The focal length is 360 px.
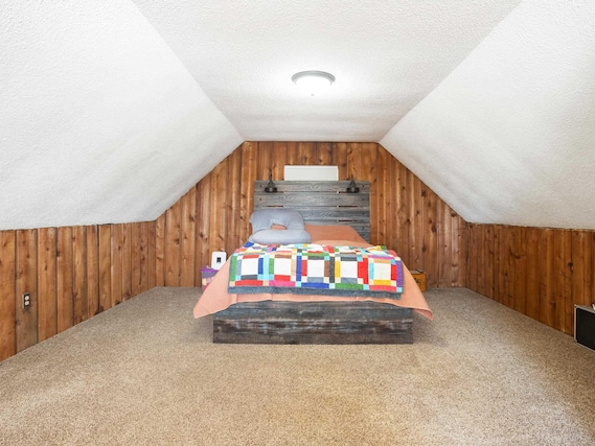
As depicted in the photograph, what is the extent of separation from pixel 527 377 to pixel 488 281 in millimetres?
2276

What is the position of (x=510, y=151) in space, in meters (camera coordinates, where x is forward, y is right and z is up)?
(2.57, 1.54, 0.51)

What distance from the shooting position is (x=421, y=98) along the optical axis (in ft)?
9.62

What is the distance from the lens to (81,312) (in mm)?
3201

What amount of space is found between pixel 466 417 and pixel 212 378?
1329 mm

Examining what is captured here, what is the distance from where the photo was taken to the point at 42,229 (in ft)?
9.04

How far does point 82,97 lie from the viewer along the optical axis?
1.93 meters

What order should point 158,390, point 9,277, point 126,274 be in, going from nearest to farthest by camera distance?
1. point 158,390
2. point 9,277
3. point 126,274

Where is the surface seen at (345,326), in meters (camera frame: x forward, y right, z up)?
(2.59, 0.35, -0.75)

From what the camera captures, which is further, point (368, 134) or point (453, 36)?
point (368, 134)

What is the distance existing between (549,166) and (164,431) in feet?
8.87

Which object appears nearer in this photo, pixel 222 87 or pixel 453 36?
pixel 453 36

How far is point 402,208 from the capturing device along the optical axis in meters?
4.69

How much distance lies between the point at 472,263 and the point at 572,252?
1711 millimetres

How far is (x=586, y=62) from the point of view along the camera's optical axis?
5.21 feet

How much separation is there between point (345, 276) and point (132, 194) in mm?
2253

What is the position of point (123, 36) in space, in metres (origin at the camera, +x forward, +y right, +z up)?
(1.79, -0.85, 0.92)

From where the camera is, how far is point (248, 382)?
2.01m

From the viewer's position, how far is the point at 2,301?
236cm

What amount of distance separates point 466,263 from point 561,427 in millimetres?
3264

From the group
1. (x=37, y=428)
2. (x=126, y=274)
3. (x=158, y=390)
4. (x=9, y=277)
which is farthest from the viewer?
(x=126, y=274)

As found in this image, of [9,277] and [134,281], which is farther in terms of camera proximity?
[134,281]

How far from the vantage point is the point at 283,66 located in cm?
238
